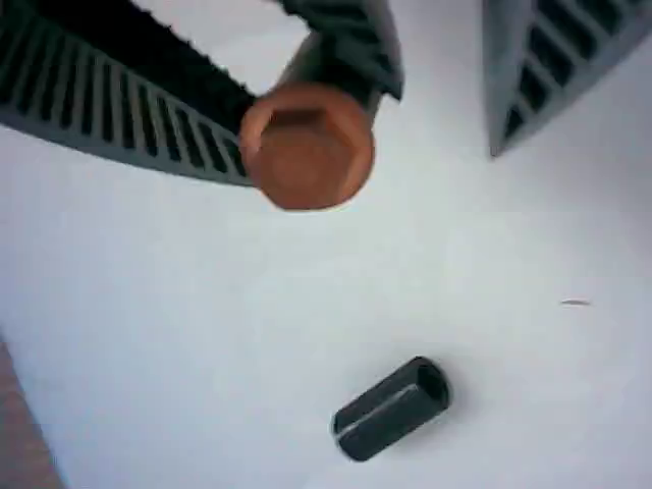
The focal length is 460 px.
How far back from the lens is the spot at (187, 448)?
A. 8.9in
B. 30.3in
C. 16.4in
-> A
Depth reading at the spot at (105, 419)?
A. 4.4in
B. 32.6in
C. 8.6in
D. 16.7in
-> C
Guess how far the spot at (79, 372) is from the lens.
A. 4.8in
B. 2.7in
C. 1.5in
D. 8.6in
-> D
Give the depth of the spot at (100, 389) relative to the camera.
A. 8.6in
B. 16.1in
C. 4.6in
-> A
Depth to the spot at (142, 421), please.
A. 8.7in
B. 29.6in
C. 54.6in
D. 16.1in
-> A
